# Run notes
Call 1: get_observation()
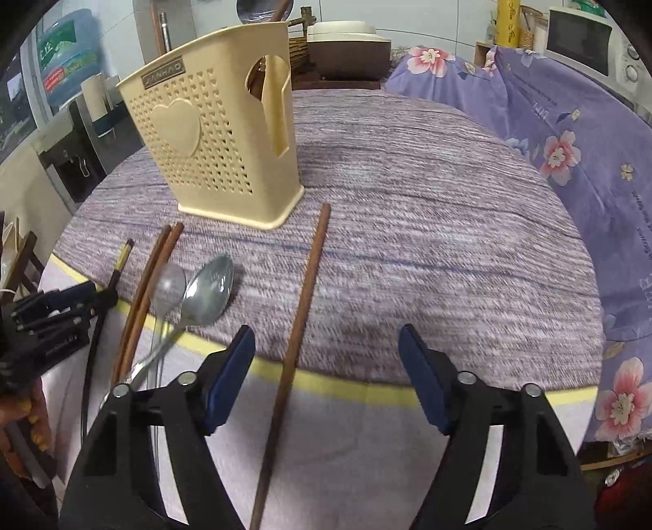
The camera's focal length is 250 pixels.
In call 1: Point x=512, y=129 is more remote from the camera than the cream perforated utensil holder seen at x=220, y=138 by 424 mm.
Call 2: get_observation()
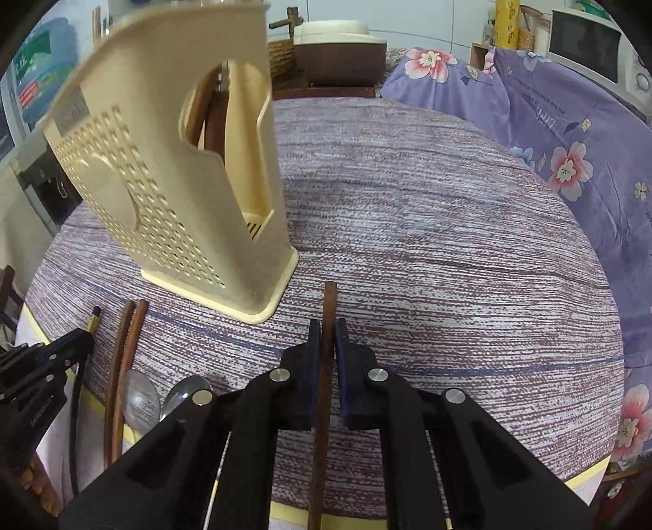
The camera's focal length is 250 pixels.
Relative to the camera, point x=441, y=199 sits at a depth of 206 mm.
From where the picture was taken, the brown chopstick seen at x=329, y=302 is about 143 mm away.
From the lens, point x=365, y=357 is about 85 mm away.
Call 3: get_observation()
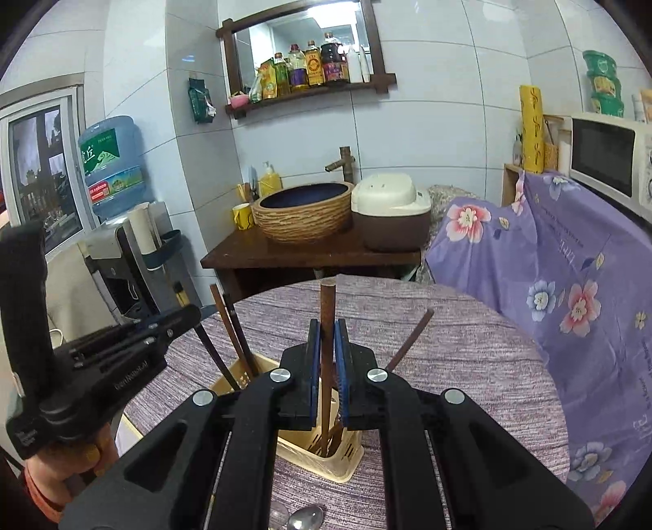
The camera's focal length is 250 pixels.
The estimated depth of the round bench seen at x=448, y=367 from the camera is 349 mm.
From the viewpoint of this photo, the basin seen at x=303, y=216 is 760 mm away.
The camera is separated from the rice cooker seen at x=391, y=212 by 631 mm.
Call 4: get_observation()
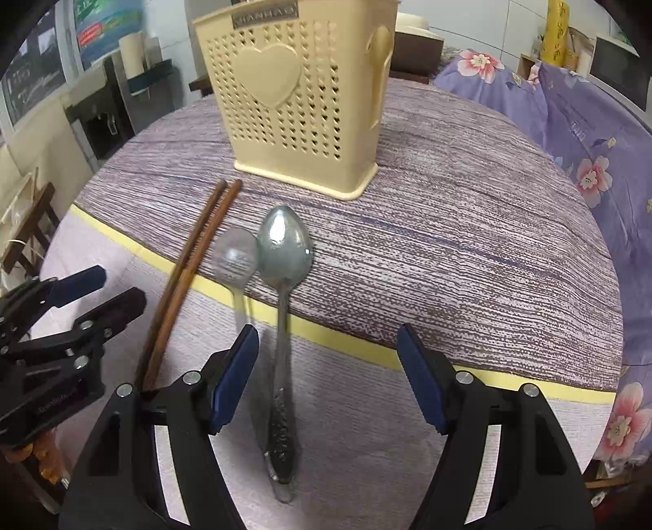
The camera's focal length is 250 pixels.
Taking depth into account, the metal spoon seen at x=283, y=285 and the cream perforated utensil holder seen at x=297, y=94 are 124 mm apart.
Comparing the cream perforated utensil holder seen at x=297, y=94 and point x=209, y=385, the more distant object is the cream perforated utensil holder seen at x=297, y=94.
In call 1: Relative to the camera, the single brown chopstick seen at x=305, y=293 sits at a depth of 162 mm.
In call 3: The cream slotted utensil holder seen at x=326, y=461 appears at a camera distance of 146 mm.
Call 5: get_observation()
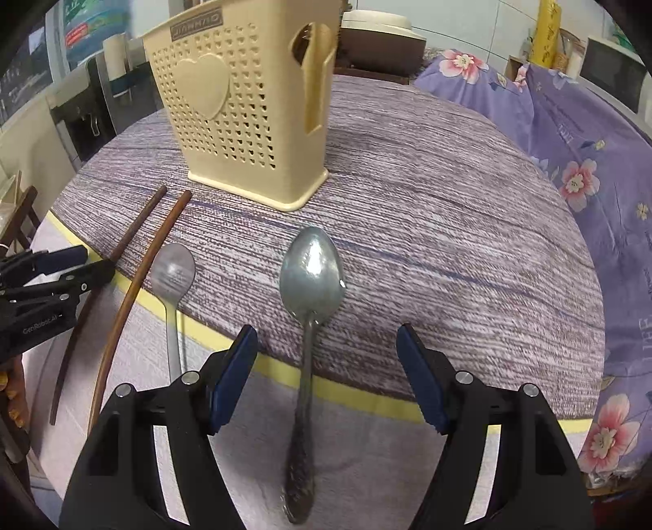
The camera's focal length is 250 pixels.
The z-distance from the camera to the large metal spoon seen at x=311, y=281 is 130 mm.
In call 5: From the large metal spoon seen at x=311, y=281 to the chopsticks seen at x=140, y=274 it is 127 mm.
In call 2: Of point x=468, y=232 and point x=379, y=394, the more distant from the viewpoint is point x=468, y=232.
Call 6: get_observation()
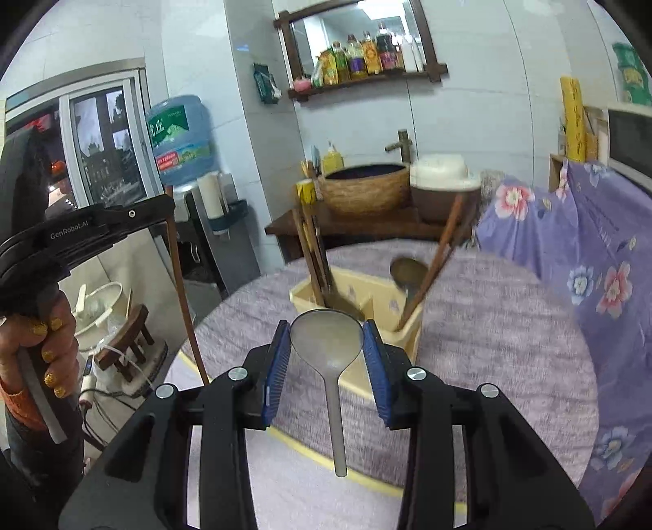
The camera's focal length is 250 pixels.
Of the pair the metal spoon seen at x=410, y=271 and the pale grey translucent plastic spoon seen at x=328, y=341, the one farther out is the metal spoon.
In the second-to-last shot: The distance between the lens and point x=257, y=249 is 163 mm.
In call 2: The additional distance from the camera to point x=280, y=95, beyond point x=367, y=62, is 73 mm.
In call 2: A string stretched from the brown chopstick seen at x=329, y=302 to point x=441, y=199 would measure 144 mm.
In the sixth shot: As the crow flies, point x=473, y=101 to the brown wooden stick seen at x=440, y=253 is 1077 mm.
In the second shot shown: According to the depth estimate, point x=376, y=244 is 178 mm from the camera.
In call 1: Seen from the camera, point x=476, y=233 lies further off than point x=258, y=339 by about 36 mm.
